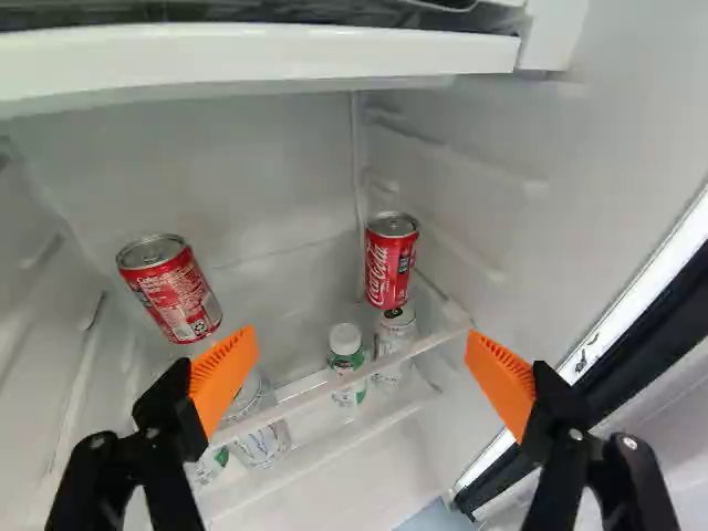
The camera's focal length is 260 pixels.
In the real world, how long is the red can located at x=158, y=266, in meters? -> It's 0.110 metres long.
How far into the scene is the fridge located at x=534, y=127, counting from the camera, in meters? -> It's roughly 0.186 metres from the lens.
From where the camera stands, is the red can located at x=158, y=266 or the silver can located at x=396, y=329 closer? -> The red can is closer to the camera.
